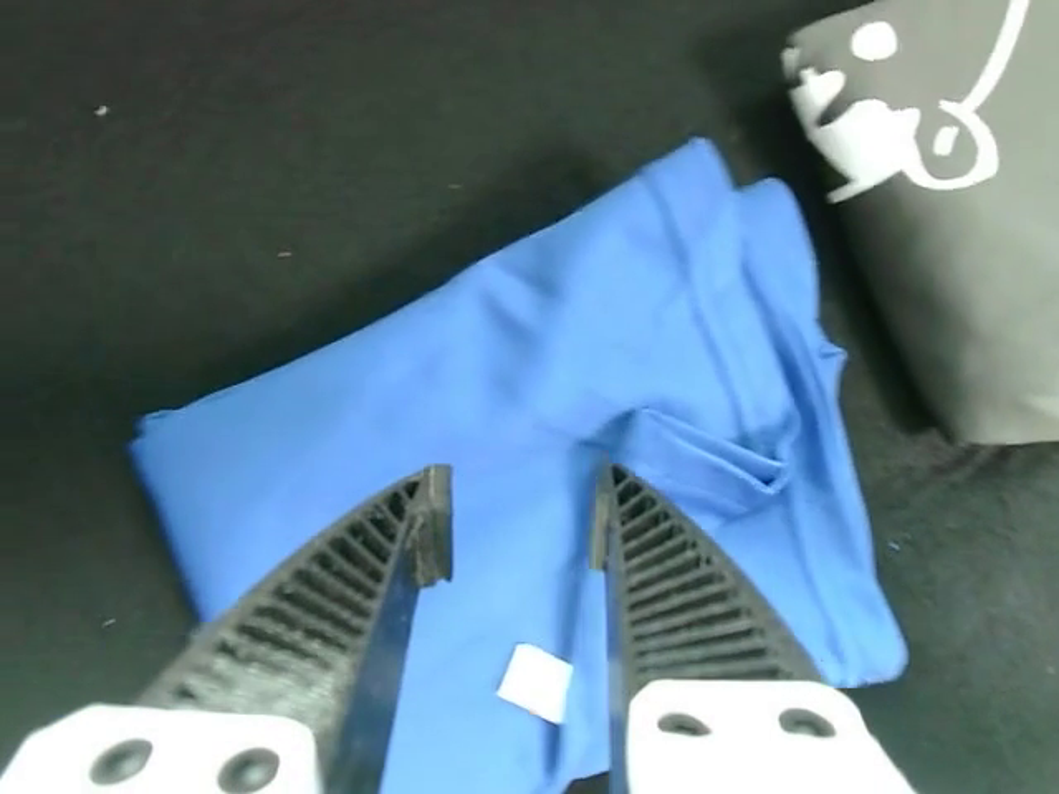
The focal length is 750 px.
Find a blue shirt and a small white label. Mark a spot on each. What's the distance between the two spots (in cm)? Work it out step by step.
Blue shirt: at (498, 381), depth ≈ 24.2 cm
Small white label: at (533, 677), depth ≈ 23.0 cm
Gap across the image ≈ 9.2 cm
Depth gap = 24.2 − 23.0 = 1.2 cm
Total distance = √(gap across the image² + depth gap²) = √(9.2² + 1.2²) = 9.3 cm
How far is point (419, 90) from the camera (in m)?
0.27
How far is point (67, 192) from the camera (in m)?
0.27
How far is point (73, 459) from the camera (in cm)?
25.0
